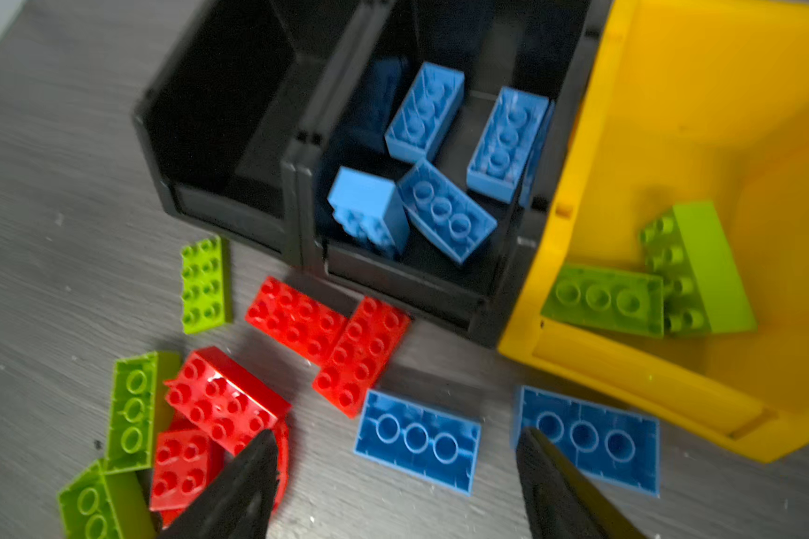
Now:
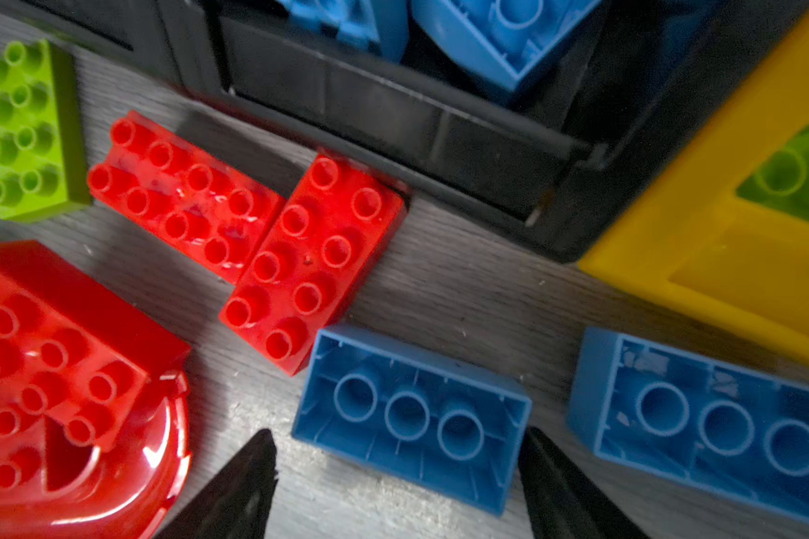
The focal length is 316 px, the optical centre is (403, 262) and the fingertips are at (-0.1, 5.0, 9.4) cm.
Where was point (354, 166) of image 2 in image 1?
[384, 303]
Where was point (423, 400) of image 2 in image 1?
[425, 428]
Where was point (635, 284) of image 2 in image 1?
[519, 358]
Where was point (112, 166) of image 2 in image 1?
[258, 305]
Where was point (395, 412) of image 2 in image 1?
[410, 437]
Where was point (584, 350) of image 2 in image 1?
[514, 398]
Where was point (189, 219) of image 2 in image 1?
[298, 331]
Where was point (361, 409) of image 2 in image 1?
[391, 435]
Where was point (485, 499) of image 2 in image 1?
[460, 485]
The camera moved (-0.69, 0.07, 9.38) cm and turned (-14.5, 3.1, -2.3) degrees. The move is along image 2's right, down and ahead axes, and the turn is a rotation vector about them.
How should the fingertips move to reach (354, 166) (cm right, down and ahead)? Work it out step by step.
Match in image 1: (384, 303)
Lens distortion: small, but non-square pixels can throw off triangulation
Depth ~ 9.2 cm
Right of the camera ~ -1.4 cm
Down from the camera ~ -2.6 cm
Offset = (right, down, depth) - fingertips = (-1.4, -2.6, 9.2) - (-0.1, 5.0, 9.4) = (-1.3, -7.6, -0.2) cm
Between the fingers? no
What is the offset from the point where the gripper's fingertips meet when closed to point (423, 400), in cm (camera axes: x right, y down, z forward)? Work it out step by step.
Match in image 1: (425, 428)
Lens distortion: small, but non-square pixels can throw off triangulation
Depth ~ 9.2 cm
Right of the camera ~ 0.6 cm
Down from the camera ~ 3.8 cm
Offset = (right, down, depth) - fingertips = (0.6, 3.8, 9.2) - (-0.1, 5.0, 9.4) = (0.7, -1.2, -0.2) cm
Between the fingers? maybe
